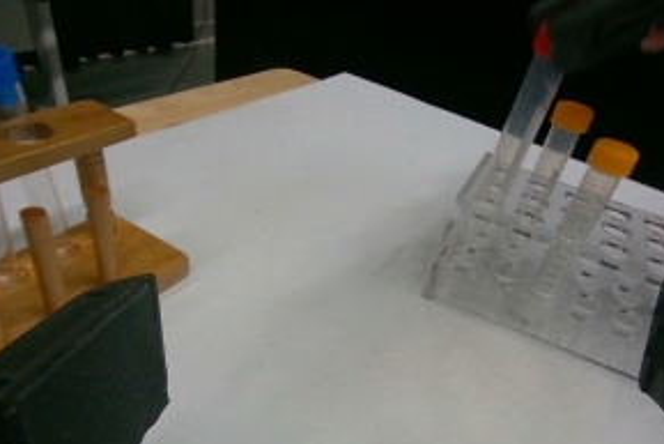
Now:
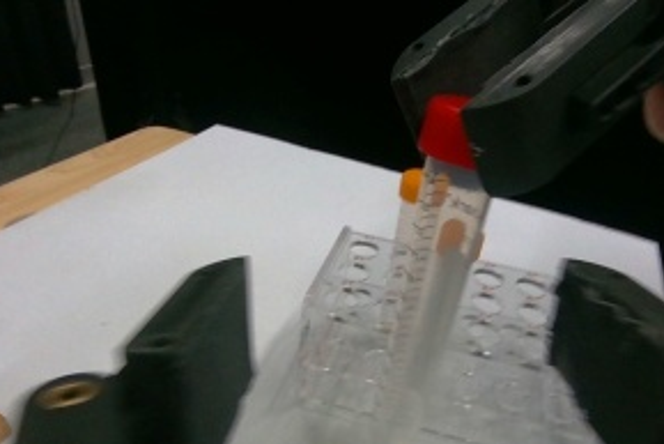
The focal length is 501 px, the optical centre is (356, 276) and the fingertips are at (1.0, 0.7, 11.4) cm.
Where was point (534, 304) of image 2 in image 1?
[660, 240]
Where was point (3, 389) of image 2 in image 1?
[186, 240]
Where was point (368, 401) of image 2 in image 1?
[491, 303]
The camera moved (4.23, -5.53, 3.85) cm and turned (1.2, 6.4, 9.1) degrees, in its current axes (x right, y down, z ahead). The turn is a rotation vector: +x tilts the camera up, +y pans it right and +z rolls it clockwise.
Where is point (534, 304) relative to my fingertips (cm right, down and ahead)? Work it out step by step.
In image 1: (660, 240)
Lens distortion: small
Corrected for the turn = (660, 240) rotated by (-1.2, -6.4, -9.1) degrees = (580, 212)
Disparity in y = 212 - 304 = -92 px
Pixels from centre = 212 - 276 = -64 px
Depth = (focal length · move down - pixels from centre · move ahead) / disparity = (501 · (-5.53) - (-64) · 3.85) / (-92) = (-2770.53 - (-246.4)) / (-92) = -2524.13 / (-92) = 27.4 cm
Right of the camera = (x - centre x) · depth / focal length = (534 - 356) · 27.4 / 501 = 9.7 cm
Down from the camera = (y - centre y) · depth / focal length = (304 - 276) · 27.4 / 501 = 1.5 cm
From the fingertips = (right, down, depth) - fingertips = (9.7, 1.5, 27.4) - (1.0, 0.7, 11.4) = (8.7, 0.8, 16.0) cm
Would the fingertips close on that exact spot? no
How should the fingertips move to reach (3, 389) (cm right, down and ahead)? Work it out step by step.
In image 1: (186, 240)
Lens distortion: small
Corrected for the turn = (186, 240) rotated by (-1.2, -6.4, -9.1) degrees = (118, 282)
Disparity in x = 118 - 3 = 115 px
Pixels from centre = 118 - 356 = -238 px
Depth = (focal length · move right - pixels from centre · move ahead) / disparity = (501 · 4.23 - (-238) · 3.85) / 115 = (2119.23 - (-916.3)) / 115 = 3035.53 / 115 = 26.4 cm
Right of the camera ≈ -18.8 cm
Down from the camera ≈ 6.0 cm
From the fingertips = (right, down, depth) - fingertips = (-18.8, 6.0, 26.4) - (1.0, 0.7, 11.4) = (-19.8, 5.3, 15.0) cm
Would the fingertips close on that exact spot? no
